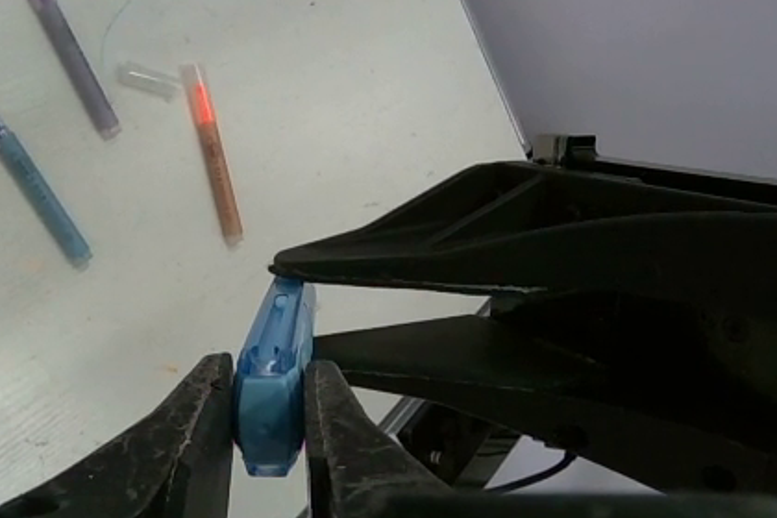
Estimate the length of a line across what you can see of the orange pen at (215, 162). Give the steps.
Physical span ≈ 11.9 cm
Edge pixels: (189, 65), (236, 240)
Span in the image = √((236 − 189)² + (240 − 65)²) = 181 px
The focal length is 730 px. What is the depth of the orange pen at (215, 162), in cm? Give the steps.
Distance from the camera = focal length × physical span ÷ span in the image = 730 × 11.9 ÷ 181 = 48.0 cm
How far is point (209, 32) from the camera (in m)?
0.494
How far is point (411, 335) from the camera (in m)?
0.211
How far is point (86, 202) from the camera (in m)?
0.425
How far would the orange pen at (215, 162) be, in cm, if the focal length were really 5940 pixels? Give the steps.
Distance from the camera = focal length × physical span ÷ span in the image = 5940 × 11.9 ÷ 181 = 390.5 cm
